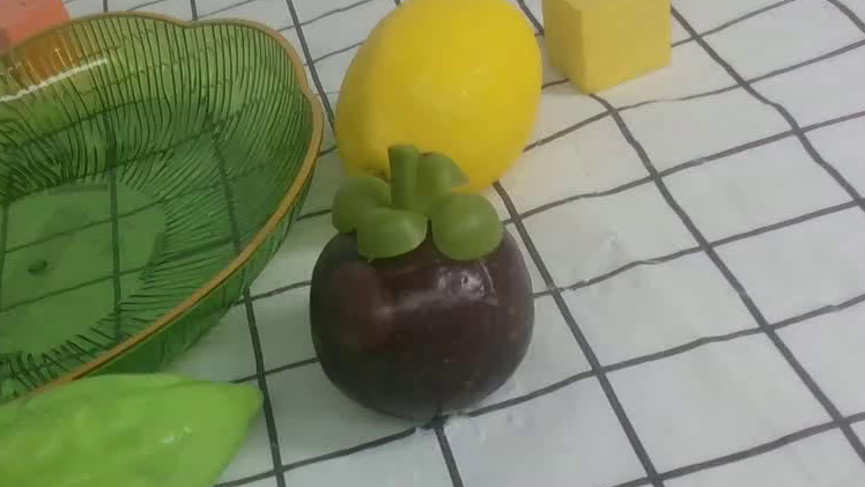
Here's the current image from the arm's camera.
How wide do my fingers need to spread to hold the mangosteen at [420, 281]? 6.0 centimetres
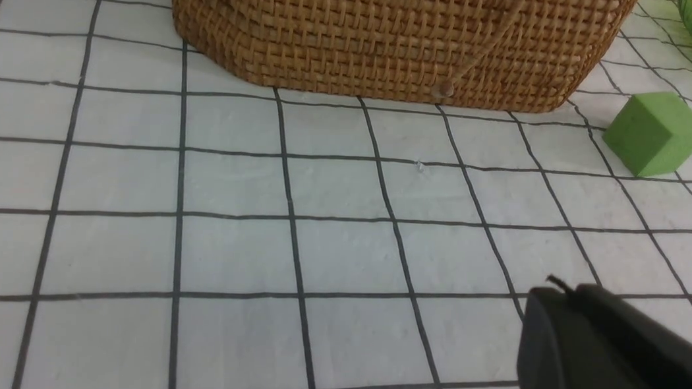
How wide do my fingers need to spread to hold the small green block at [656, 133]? 4.7 centimetres
